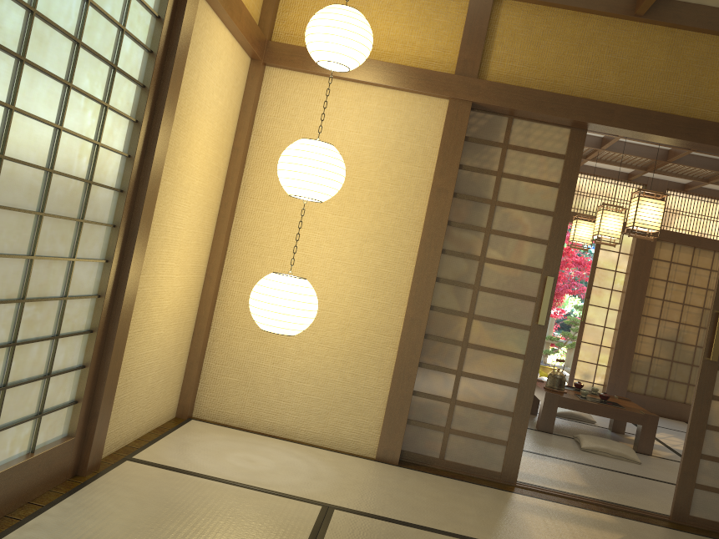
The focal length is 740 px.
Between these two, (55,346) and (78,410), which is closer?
(55,346)

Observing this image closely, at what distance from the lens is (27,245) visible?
247 cm

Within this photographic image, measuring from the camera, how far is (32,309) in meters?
2.60

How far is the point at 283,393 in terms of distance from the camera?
15.0ft

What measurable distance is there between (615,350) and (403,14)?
21.0 ft

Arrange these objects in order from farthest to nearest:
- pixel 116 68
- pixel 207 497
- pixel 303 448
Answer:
pixel 303 448, pixel 207 497, pixel 116 68

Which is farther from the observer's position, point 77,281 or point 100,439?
point 100,439

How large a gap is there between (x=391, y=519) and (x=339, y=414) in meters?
1.16

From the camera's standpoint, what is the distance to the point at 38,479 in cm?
286

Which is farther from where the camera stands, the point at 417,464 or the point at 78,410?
the point at 417,464

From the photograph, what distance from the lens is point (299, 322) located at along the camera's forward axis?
3765 mm

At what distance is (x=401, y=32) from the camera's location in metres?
4.53

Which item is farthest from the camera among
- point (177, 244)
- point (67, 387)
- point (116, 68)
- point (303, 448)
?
point (303, 448)

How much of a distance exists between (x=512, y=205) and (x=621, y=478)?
7.35 feet

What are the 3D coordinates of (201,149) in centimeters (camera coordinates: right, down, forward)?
(-85, -64, 395)

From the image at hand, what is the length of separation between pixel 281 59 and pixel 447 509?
277 centimetres

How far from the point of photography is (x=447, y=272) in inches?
182

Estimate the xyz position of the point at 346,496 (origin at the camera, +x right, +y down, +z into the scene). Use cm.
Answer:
(-7, 111, 365)

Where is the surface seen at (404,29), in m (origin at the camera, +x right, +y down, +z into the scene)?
(0.28, -1.48, 4.53)

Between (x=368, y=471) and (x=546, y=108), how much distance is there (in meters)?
2.35

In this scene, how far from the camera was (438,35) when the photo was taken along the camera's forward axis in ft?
14.8

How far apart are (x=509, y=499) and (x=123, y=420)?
214 centimetres

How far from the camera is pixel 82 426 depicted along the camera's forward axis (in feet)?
10.4
